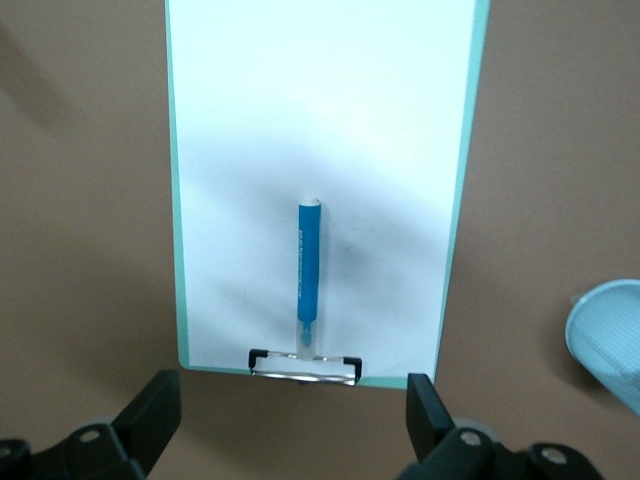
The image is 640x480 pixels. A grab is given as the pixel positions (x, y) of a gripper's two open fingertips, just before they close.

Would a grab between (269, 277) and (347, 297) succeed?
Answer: Yes

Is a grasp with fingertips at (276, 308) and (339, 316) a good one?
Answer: Yes

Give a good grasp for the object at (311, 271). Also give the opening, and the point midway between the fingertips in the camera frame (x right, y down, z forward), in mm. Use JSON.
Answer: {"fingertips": [[282, 306], [336, 294]], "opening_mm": 46, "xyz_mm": [-11, 48, 315]}

